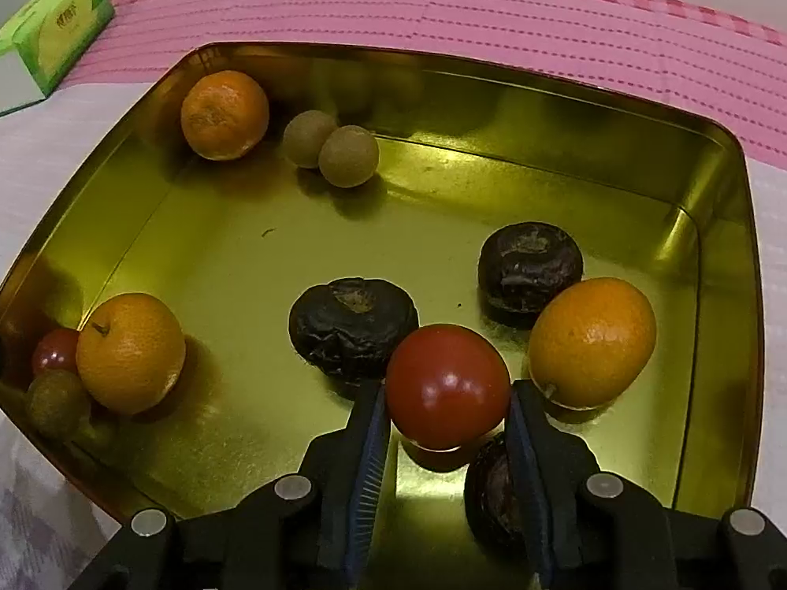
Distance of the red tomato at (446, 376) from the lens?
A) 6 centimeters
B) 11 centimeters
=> B
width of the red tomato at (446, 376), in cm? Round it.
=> 3 centimeters
